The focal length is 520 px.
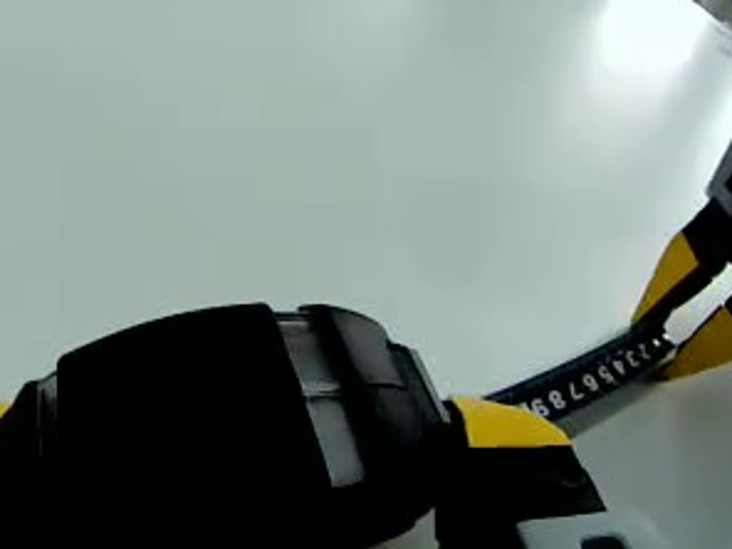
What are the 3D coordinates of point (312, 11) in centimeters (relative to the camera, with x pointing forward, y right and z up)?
(36.4, -3.5, 20.0)

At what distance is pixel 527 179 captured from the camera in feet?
0.971

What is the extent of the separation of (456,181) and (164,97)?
0.160 meters

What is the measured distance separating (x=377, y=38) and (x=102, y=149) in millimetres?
233

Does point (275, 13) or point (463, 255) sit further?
point (275, 13)

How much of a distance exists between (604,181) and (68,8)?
384mm

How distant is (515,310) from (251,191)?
0.422 feet

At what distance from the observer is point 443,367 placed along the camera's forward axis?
0.646ft

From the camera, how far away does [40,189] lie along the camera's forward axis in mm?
184

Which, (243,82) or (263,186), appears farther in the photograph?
(243,82)

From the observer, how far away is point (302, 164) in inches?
9.60

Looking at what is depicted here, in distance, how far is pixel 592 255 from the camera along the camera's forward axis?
26.8cm

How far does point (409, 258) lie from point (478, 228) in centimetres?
4.8

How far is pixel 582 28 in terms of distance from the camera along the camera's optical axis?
1.871 ft

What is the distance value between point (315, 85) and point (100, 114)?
0.128 meters

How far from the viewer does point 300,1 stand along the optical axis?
1.218 feet

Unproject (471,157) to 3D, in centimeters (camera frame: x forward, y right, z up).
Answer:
(29.3, 6.2, 6.5)

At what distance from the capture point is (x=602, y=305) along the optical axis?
24.6 cm

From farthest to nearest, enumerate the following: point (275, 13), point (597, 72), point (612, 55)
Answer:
point (612, 55) > point (597, 72) > point (275, 13)

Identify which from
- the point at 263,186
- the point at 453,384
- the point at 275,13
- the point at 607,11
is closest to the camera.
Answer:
the point at 453,384

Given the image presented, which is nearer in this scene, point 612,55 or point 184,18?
point 184,18

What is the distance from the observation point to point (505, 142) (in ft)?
1.035

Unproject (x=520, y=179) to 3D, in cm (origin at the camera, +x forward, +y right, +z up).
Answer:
(29.4, 9.1, 5.1)
